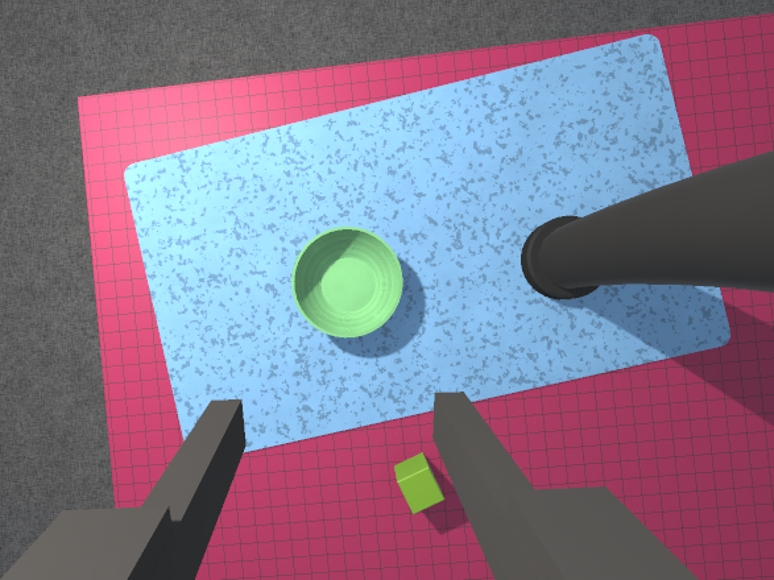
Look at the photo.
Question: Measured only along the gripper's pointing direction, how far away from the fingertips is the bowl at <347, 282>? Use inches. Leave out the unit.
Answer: 12.5

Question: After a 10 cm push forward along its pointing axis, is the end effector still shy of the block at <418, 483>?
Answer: yes

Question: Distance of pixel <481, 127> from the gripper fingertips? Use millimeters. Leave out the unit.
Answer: 424

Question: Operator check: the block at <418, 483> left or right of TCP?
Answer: right

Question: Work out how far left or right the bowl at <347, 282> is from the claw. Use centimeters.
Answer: right by 1.3

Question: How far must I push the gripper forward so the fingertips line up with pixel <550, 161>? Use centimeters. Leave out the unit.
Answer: 33.7

